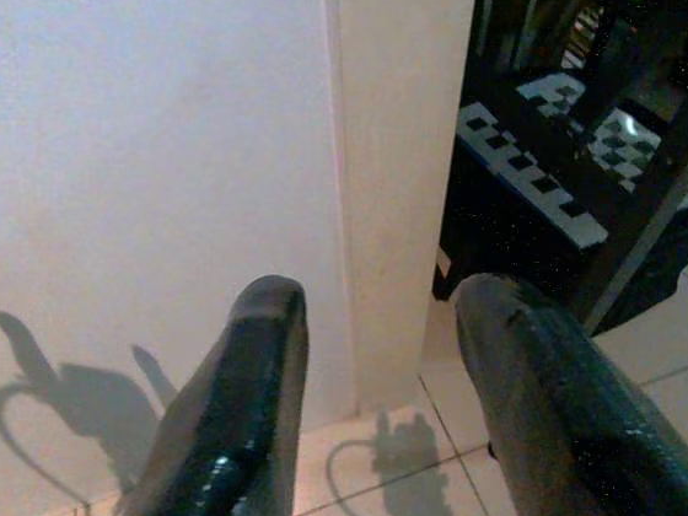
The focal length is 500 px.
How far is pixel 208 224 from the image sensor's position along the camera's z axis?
40.2 cm

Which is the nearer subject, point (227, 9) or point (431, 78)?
point (227, 9)

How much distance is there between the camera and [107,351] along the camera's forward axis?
0.48 m

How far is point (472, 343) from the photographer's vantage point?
9.5 cm

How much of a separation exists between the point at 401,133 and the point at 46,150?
0.819 ft

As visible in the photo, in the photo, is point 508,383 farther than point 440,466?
No

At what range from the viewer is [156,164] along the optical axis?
0.35m

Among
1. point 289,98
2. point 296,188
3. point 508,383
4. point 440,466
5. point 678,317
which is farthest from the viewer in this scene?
point 678,317

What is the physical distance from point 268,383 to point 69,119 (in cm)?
30.8

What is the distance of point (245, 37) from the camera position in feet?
0.99

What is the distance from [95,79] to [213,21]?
0.08 meters

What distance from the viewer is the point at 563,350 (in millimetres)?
68

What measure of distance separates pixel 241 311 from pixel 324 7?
276 mm

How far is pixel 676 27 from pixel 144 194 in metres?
0.41

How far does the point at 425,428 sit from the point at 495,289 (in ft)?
2.52

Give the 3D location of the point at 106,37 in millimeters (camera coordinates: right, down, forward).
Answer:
(-134, -124, 279)

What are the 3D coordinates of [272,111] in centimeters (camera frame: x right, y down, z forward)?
(-5.0, -10.3, 34.7)

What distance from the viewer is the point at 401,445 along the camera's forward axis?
0.79 metres

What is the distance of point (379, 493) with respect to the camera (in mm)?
746

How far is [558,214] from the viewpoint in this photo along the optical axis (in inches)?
29.94

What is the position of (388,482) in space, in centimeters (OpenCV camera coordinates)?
(6.8, 34.1, 75.5)

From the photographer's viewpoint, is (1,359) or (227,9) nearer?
(227,9)

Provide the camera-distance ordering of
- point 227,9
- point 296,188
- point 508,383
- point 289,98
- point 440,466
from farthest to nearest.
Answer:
point 440,466
point 296,188
point 289,98
point 227,9
point 508,383
